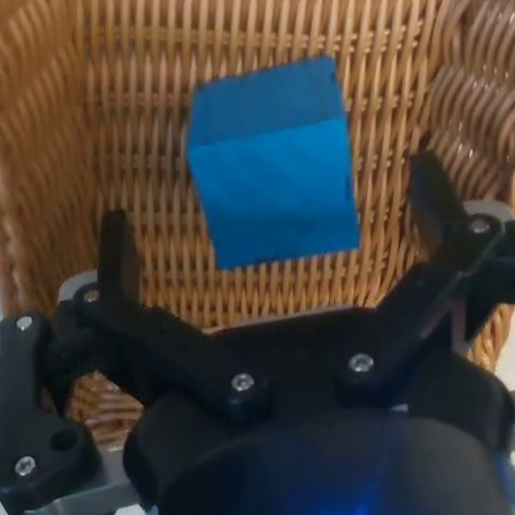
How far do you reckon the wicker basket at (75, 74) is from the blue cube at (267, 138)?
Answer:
Approximately 84 mm.
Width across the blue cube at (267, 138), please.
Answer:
My estimate is 48 mm.
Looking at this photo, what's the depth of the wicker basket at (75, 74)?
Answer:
Somewhere near 287 mm.
